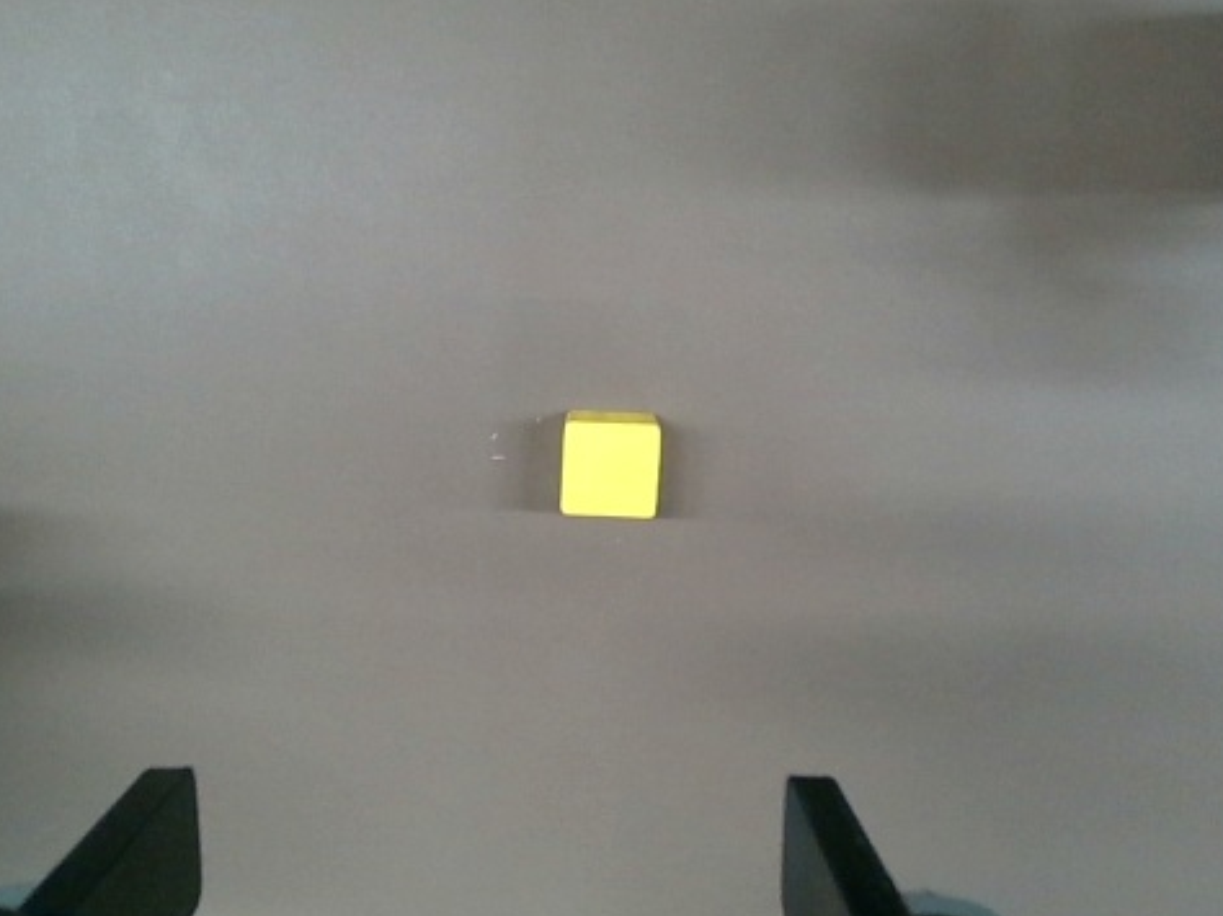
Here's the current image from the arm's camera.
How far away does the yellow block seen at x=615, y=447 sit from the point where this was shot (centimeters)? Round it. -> The depth is 51cm.
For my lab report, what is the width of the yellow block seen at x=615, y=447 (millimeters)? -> Around 49mm, I'd say.
